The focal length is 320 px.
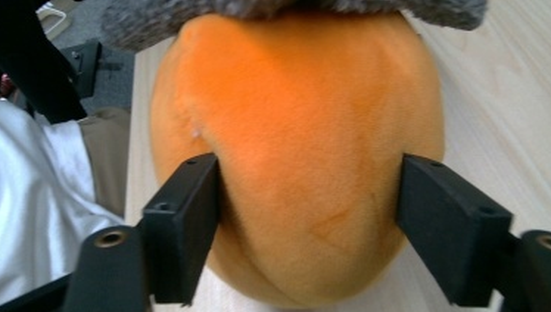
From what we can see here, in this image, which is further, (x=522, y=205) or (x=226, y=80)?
(x=522, y=205)

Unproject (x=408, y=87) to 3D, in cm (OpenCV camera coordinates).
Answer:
(4.6, -2.4, 11.1)

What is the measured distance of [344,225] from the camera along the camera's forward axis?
0.09m

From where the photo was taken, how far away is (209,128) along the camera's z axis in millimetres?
101

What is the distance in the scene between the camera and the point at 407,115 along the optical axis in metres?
0.10

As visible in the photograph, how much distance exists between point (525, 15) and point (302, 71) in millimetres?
224

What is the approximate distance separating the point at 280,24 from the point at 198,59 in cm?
3.1

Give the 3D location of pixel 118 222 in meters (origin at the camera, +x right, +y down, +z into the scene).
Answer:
(-0.135, 0.058, 0.277)

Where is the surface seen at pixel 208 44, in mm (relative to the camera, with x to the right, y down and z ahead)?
(-23, -38, 110)

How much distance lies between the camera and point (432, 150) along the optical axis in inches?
3.90

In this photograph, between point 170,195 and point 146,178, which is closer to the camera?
point 170,195

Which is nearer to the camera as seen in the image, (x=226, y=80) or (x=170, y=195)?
(x=170, y=195)

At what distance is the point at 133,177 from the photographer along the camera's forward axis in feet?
0.66

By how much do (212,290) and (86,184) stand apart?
188 millimetres

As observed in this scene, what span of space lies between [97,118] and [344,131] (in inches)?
12.02

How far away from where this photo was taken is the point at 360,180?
0.286 ft

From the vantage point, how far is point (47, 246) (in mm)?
235

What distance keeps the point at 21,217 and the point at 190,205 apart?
0.23 meters

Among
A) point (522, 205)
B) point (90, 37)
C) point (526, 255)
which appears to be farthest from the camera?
point (90, 37)

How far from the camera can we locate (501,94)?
7.75 inches

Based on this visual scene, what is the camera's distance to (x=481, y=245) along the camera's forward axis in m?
0.07

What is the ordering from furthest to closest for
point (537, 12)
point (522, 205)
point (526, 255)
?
1. point (537, 12)
2. point (522, 205)
3. point (526, 255)
